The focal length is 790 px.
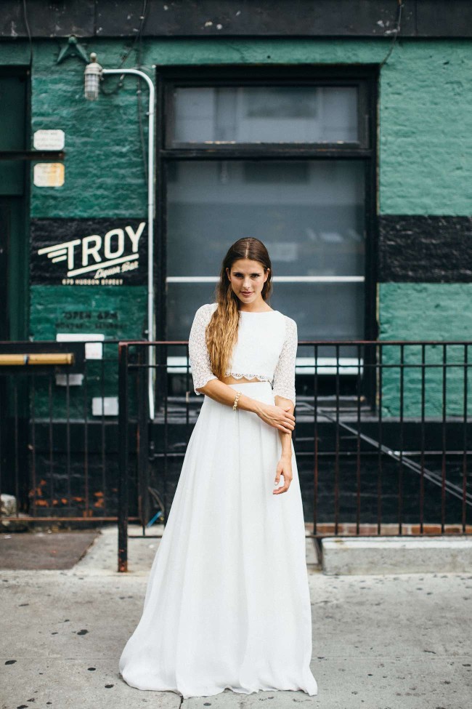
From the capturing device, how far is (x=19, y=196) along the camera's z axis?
701 centimetres

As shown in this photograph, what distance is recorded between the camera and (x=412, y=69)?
6781 millimetres

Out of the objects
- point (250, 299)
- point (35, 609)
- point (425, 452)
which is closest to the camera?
point (250, 299)

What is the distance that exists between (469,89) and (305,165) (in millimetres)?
1537

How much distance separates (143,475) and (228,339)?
2921 mm

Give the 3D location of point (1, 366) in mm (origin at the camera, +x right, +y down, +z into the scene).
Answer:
(-1959, 103, 6566)

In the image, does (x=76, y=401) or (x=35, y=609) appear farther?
(x=76, y=401)

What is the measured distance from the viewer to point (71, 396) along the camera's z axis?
6.83 m

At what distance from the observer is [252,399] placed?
3621mm

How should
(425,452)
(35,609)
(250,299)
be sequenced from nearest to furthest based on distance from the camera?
(250,299), (35,609), (425,452)

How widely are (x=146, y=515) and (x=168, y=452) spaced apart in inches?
30.2

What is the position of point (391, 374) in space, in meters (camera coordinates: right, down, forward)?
(1.35, 0.17, 6.84)

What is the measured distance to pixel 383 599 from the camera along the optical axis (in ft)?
16.4

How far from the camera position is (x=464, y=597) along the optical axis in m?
5.00

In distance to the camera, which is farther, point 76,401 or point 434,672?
point 76,401

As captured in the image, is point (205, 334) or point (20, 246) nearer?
point (205, 334)

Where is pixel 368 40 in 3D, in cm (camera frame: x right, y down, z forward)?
(114, -270, 679)

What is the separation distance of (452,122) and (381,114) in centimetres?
61

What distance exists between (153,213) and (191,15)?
1.72 m

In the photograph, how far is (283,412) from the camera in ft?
11.9

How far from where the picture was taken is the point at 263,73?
6910mm

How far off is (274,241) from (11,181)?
2.40m

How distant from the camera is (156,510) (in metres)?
6.71
